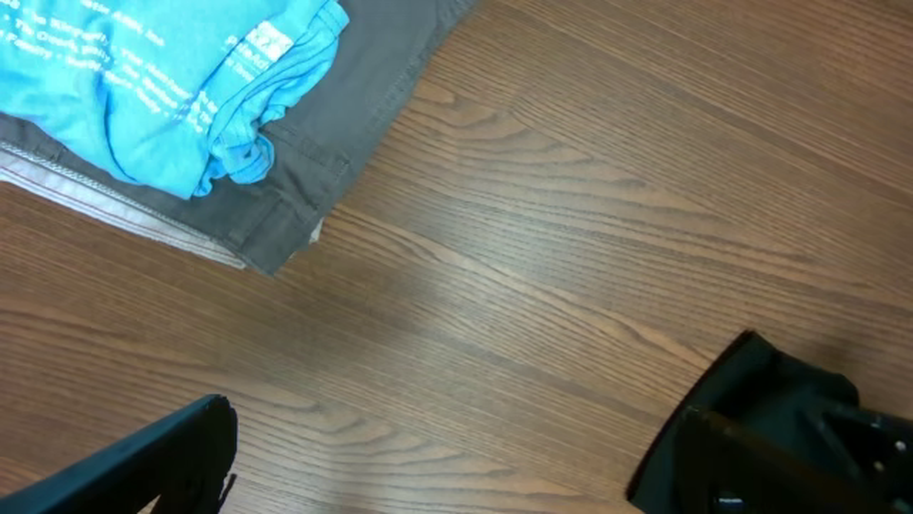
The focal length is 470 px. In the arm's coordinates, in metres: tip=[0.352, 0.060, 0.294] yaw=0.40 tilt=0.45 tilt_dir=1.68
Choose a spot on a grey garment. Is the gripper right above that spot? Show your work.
Grey garment: pixel (258, 219)
Where the gripper would land: (406, 288)
Error right in the image ≈ -0.098 m
Error up in the image ≈ 0.052 m
Image right, in the arm's axes = (cos(yaw), sin(yaw)) = (cos(0.40), sin(0.40)) = (0.921, 0.389)
Image up, in the arm's axes = (-sin(yaw), cos(yaw)) = (-0.389, 0.921)
Move = error right × image right + error up × image up = -0.098 × (0.921, 0.389) + 0.052 × (-0.389, 0.921) = (-0.110, 0.010) m
Goal = tip + move = (0.352, 0.060) + (-0.110, 0.010) = (0.242, 0.070) m
Length of the move = √((-0.110)² + 0.010²) = 0.110 m
Lined up (within 0.02 m)? 0.110 ≥ 0.02, so no
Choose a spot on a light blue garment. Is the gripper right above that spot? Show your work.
Light blue garment: pixel (150, 80)
Where the gripper would land: (406, 288)
Error right in the image ≈ -0.157 m
Error up in the image ≈ 0.134 m
Image right, in the arm's axes = (cos(yaw), sin(yaw)) = (cos(0.40), sin(0.40)) = (0.921, 0.389)
Image up, in the arm's axes = (-sin(yaw), cos(yaw)) = (-0.389, 0.921)
Move = error right × image right + error up × image up = -0.157 × (0.921, 0.389) + 0.134 × (-0.389, 0.921) = (-0.197, 0.062) m
Goal = tip + move = (0.352, 0.060) + (-0.197, 0.062) = (0.155, 0.122) m
Length of the move = √((-0.197)² + 0.062²) = 0.207 m
Lined up (within 0.02 m)? 0.207 ≥ 0.02, so no
